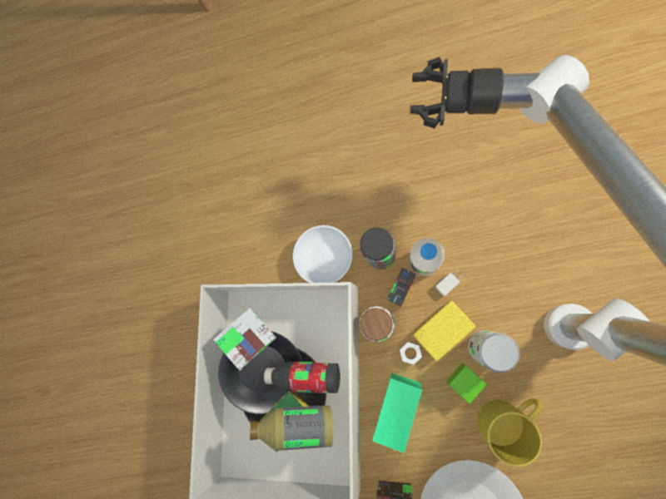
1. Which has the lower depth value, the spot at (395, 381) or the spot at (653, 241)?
The spot at (653, 241).
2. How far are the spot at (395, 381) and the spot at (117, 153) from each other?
About 87.8 centimetres.
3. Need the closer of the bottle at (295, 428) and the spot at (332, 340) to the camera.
The bottle at (295, 428).
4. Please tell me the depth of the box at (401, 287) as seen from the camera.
About 74.5 centimetres.
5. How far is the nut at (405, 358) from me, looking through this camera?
About 77.8 centimetres.
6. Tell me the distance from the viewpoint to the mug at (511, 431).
About 73.9 centimetres.
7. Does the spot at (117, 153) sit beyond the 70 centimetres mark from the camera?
Yes.
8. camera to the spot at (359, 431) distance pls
About 77.8 centimetres.
